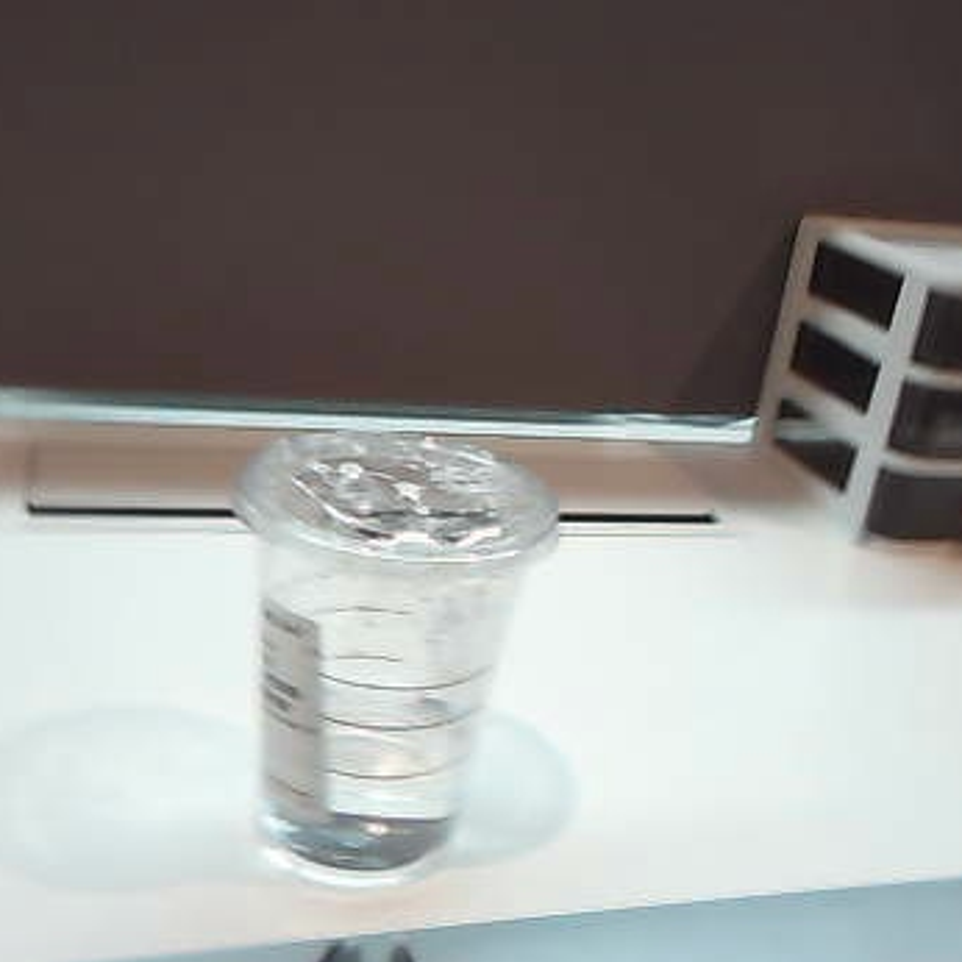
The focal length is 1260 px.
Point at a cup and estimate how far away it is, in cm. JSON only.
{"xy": [398, 540], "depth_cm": 34.2}
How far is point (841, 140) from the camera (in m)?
0.775
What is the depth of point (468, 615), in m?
0.352
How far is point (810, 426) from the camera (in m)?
0.777
